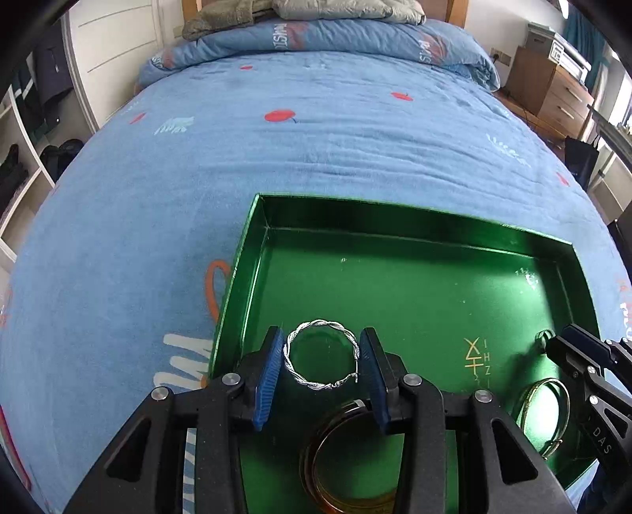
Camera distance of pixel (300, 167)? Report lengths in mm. Maybe 220 millimetres.
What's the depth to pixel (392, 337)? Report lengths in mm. Close to 139 millimetres.
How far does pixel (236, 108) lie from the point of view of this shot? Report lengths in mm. About 307 millimetres from the camera.
